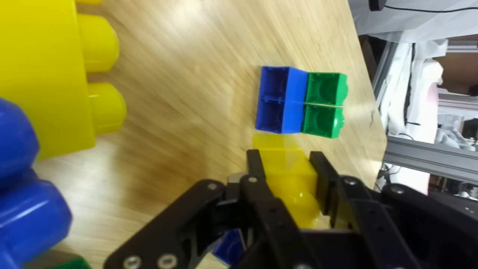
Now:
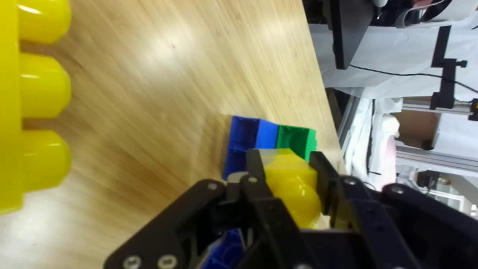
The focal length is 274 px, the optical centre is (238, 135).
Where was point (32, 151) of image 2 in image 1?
[96, 100]
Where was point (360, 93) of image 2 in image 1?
[398, 38]
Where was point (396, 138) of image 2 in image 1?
[438, 85]
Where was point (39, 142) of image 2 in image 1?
[99, 93]
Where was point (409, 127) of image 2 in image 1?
[454, 71]
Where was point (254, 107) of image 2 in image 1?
[282, 55]
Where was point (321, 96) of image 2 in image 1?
[354, 43]
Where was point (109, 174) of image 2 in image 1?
[155, 123]
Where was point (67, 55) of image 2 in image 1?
[110, 15]
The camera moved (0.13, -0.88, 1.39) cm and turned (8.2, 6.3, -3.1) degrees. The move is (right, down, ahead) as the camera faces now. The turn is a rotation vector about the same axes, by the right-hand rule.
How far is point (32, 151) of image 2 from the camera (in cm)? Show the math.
In image 1: (96, 100)
Lens distortion: small
Corrected for the turn = (96, 100) rotated by (-8.2, -6.3, 3.1) degrees = (58, 130)
Parallax in x = 58 − 32 = 26 px
Pixels from centre = 58 − 238 = -180 px
Depth = (focal length × move right − pixels from centre × move ahead) / parallax = (274 × 0.13 − (-180) × 1.39) / 26 = (35.62 − (-250.2)) / 26 = 285.82 / 26 = 11.0 cm
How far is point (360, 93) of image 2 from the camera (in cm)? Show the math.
In image 1: (398, 38)
Lens distortion: small
Corrected for the turn = (398, 38) rotated by (-8.2, -6.3, 3.1) degrees = (359, 91)
Parallax in y = 91 − 93 = -2 px, too small to triangulate
Depth by eye ≈ 103.5 cm
